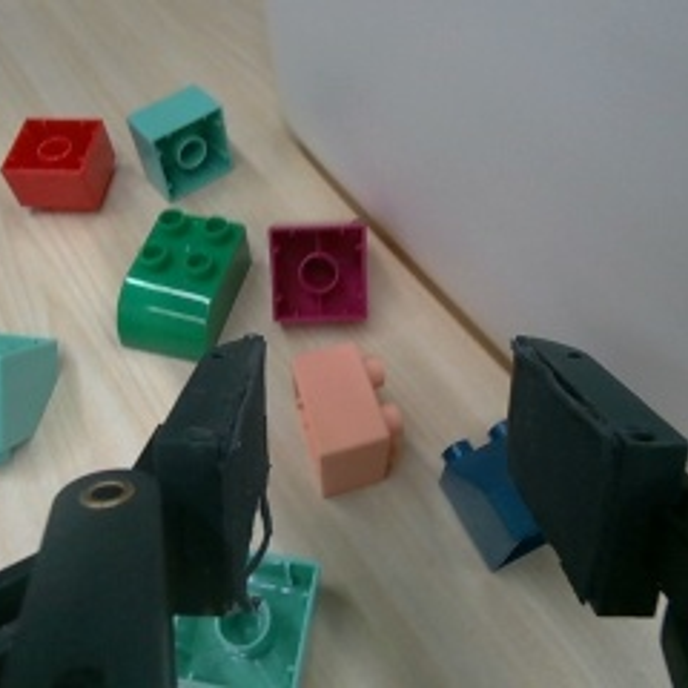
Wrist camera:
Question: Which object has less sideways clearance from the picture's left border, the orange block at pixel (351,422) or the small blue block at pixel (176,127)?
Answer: the small blue block

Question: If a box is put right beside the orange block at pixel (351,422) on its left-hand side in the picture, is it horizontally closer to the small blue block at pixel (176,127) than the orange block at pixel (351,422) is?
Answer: yes

